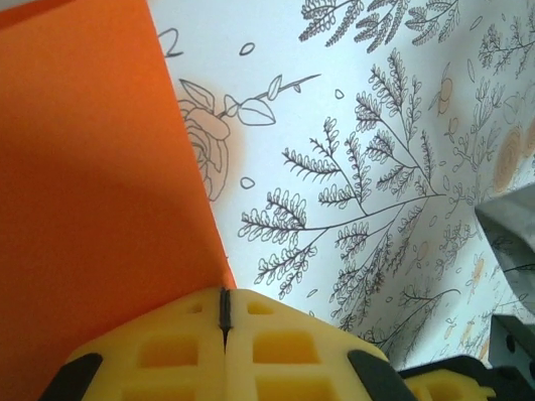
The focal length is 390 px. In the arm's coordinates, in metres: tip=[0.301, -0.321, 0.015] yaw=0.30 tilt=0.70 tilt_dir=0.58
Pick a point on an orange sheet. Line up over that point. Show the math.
Orange sheet: pixel (52, 219)
Where the gripper would land: (218, 304)
Error right in the image ≈ -0.036 m
Error up in the image ≈ 0.034 m
Image right, in the arm's axes = (cos(yaw), sin(yaw)) = (cos(0.30), sin(0.30)) = (0.955, 0.296)
Image up, in the arm's axes = (-sin(yaw), cos(yaw)) = (-0.296, 0.955)
Move = error right × image right + error up × image up = -0.036 × (0.955, 0.296) + 0.034 × (-0.296, 0.955) = (-0.044, 0.022) m
Target = tip + move = (0.301, -0.321) + (-0.044, 0.022) = (0.257, -0.299) m
Distance to move = √((-0.044)² + 0.022²) = 0.049 m
Lined up before moving (within 0.02 m)? 0.049 ≥ 0.02, so no
